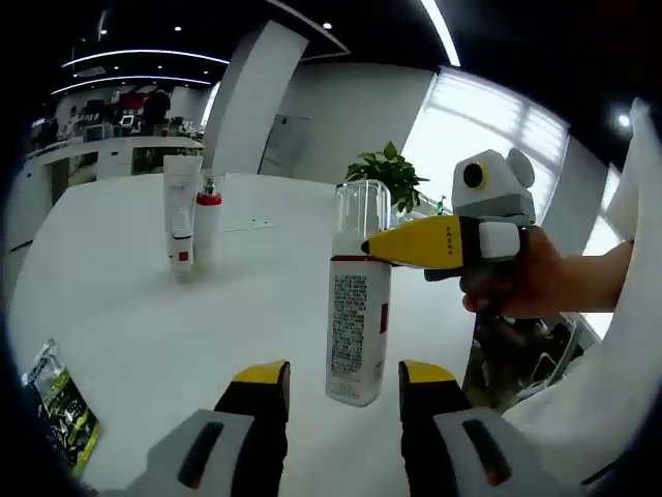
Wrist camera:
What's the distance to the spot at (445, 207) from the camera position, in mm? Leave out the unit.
2054
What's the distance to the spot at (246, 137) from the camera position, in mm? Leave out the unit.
2148
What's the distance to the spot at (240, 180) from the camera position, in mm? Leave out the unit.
860
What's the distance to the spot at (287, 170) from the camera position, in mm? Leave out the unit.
2993
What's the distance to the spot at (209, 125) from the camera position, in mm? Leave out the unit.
1986
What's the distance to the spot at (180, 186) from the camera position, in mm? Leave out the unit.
224
